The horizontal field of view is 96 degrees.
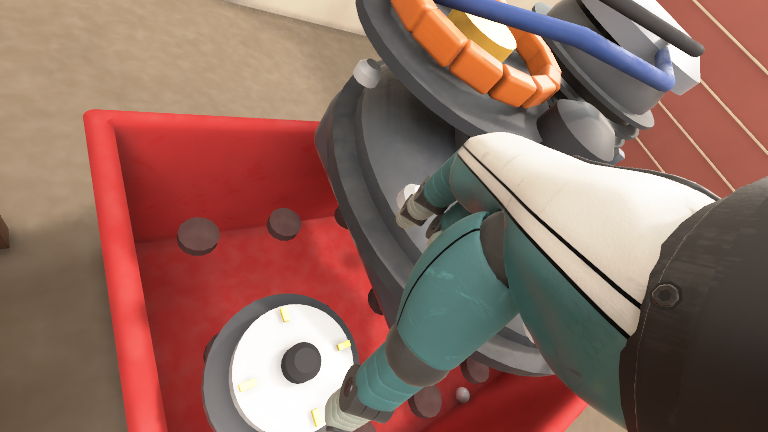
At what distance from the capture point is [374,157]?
1.529 feet

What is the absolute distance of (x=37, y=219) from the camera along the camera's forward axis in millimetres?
819

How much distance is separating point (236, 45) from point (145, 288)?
42.60 inches

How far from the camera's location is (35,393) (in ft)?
2.23

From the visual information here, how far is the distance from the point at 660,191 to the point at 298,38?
6.228 ft

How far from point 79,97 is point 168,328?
2.450 feet

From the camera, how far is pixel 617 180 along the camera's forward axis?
67mm

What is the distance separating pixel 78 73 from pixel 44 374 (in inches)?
33.75

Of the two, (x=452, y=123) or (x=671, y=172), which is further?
(x=671, y=172)

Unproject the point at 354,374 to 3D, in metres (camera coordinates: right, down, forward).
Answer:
(-0.011, 0.059, 0.130)

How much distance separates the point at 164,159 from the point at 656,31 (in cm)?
78.8

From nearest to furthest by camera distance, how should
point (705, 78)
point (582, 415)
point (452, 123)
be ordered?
point (452, 123), point (582, 415), point (705, 78)

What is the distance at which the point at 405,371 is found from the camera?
0.10 m

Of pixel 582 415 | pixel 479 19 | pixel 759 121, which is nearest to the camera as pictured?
pixel 479 19

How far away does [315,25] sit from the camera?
1.82m

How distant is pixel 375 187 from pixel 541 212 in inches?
15.36

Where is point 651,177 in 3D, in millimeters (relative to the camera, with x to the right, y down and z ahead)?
(52, -7, 68)

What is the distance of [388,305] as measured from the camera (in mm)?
534

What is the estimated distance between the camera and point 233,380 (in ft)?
1.25

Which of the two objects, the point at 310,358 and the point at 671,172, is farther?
the point at 671,172

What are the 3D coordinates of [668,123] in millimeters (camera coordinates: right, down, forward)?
(1872, -609, 2284)

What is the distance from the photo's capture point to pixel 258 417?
1.231 feet

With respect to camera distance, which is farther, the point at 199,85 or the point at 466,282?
the point at 199,85
